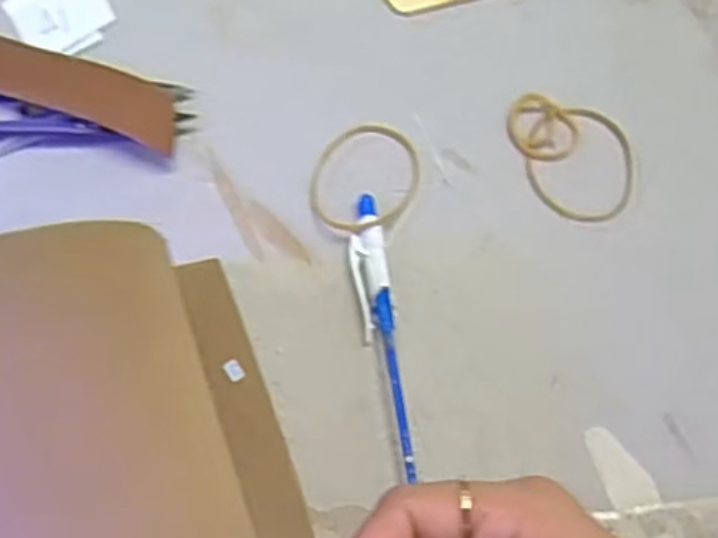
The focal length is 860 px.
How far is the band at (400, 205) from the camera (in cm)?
33.6
